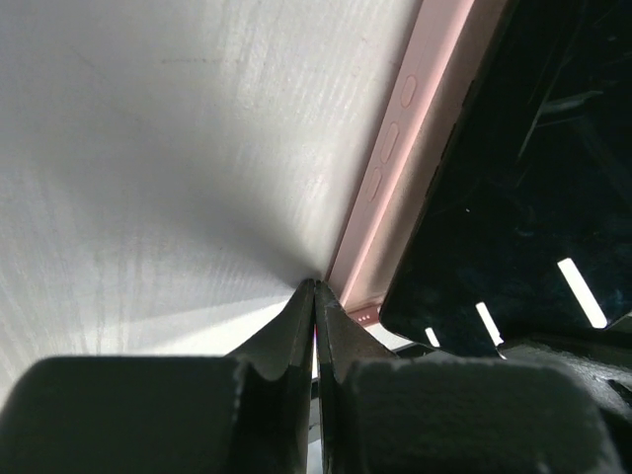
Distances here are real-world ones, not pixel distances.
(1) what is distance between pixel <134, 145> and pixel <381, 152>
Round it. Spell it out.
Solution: Six centimetres
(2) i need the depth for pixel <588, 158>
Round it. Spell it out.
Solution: Ten centimetres
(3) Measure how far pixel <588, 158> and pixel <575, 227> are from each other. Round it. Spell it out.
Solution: Two centimetres
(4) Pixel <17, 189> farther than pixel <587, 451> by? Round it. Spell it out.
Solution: Four centimetres
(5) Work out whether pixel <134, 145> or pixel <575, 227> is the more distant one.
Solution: Pixel <575, 227>
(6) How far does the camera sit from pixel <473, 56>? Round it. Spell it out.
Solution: Nine centimetres
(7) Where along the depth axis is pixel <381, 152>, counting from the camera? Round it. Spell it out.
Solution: Ten centimetres
